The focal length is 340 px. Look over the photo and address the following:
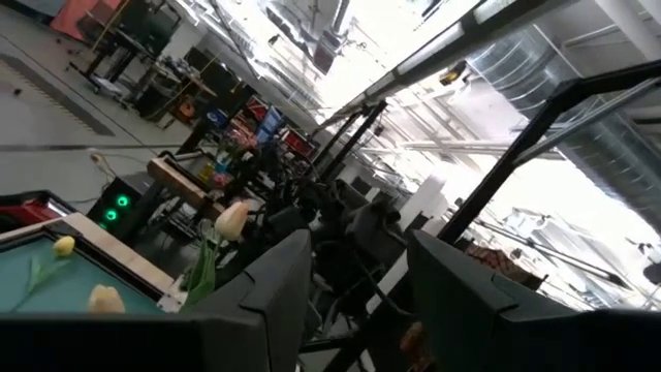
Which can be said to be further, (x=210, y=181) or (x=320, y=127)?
(x=320, y=127)

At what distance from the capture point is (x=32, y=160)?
2480 mm

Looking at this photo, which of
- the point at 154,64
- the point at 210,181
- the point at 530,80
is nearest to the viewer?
the point at 210,181

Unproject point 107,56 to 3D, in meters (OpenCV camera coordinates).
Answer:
(-3.330, -1.962, 4.909)

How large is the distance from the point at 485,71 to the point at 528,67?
0.865 feet

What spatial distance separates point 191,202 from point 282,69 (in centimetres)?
407.0

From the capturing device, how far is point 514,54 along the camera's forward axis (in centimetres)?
219.3

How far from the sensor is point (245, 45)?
17.042ft

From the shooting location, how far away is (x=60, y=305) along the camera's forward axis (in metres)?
0.62

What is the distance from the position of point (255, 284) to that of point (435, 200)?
4900mm

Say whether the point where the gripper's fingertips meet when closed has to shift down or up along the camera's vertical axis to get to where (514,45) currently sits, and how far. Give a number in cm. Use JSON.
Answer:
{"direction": "up", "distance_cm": 95.2}

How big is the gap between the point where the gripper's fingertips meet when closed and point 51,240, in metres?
0.89

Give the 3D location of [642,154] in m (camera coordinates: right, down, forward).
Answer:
(2.224, -0.245, 2.373)

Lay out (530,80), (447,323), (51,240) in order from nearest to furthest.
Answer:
(447,323)
(51,240)
(530,80)

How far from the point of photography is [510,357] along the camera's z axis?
55mm

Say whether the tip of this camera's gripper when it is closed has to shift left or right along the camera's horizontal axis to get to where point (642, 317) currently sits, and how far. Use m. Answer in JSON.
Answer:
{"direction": "right", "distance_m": 0.023}

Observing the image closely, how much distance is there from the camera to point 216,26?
5123mm

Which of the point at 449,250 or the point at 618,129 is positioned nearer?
the point at 449,250

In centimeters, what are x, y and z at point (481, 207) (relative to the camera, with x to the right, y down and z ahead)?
(36.0, 4.4, 80.4)

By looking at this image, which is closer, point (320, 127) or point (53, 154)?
point (53, 154)

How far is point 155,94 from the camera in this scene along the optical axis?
5.19 metres

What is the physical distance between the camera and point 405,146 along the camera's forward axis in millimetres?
5223

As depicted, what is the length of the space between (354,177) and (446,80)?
95.76 inches

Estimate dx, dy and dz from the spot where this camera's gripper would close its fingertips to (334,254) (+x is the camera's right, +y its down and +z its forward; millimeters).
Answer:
(-8, 60, 295)

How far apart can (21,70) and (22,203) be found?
3.24m

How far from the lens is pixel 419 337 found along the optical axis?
2.92 m

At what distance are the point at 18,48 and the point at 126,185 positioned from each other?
3.61 metres
